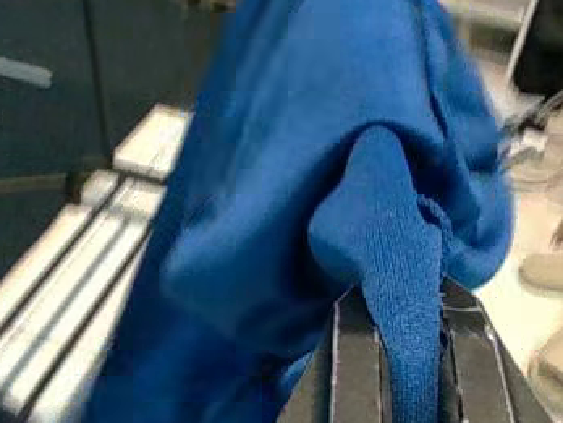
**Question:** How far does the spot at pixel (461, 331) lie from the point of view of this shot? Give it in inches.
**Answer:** Around 3.1 inches.

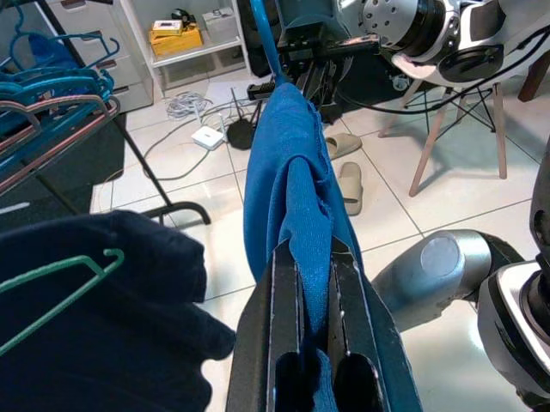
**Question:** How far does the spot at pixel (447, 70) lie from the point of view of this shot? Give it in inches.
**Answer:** Around 14.2 inches.

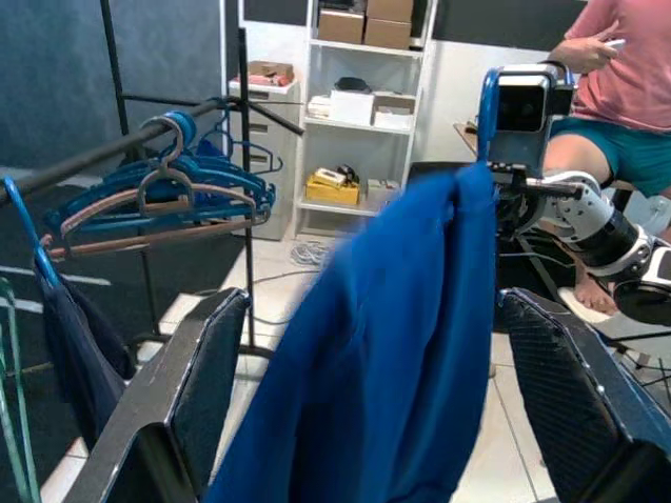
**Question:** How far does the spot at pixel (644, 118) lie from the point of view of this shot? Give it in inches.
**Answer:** Around 40.7 inches.

